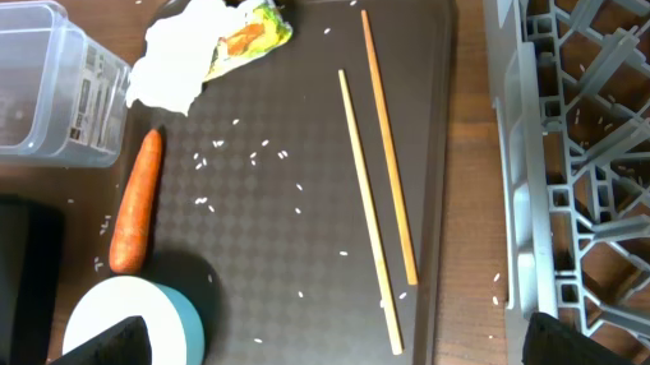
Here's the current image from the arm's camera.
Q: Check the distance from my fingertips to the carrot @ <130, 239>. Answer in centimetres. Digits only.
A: 33
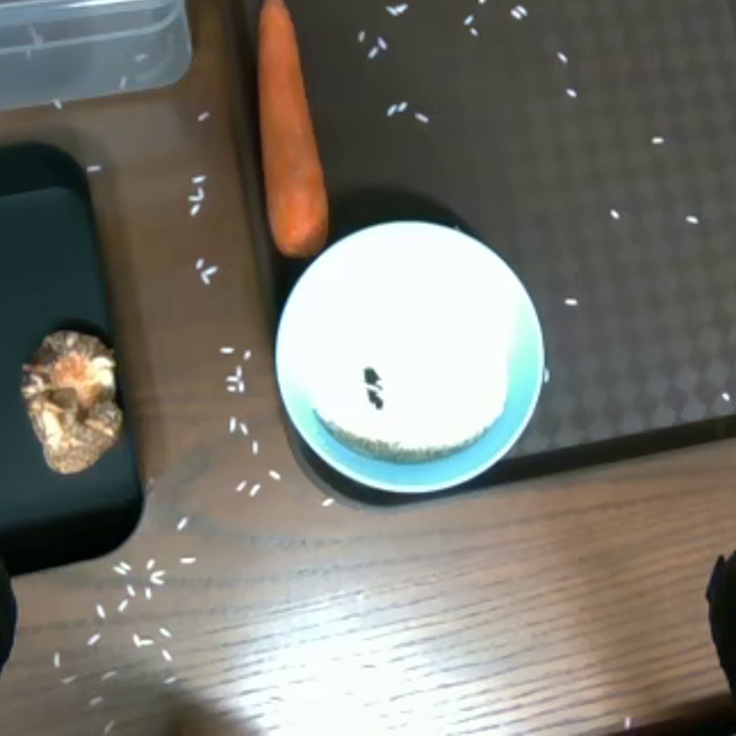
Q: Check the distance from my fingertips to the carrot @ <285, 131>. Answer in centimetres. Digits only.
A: 29
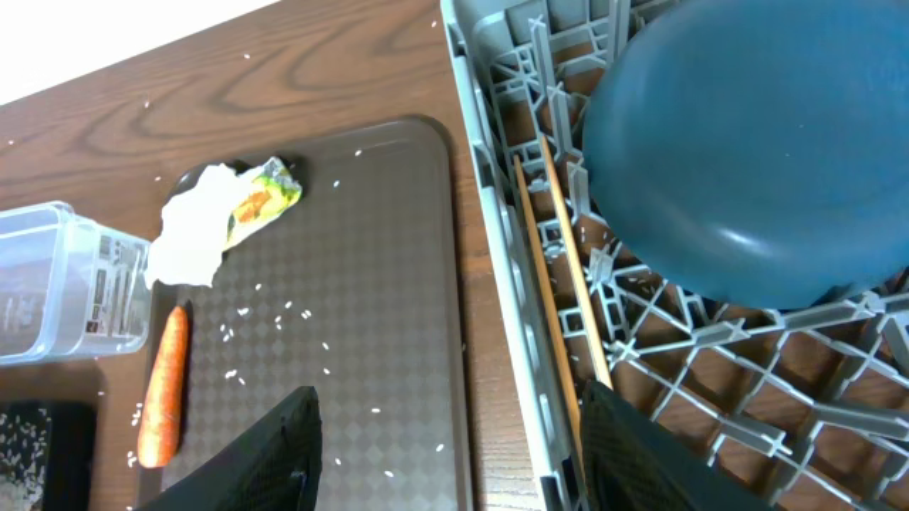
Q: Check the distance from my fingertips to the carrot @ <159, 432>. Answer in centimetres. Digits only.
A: 40
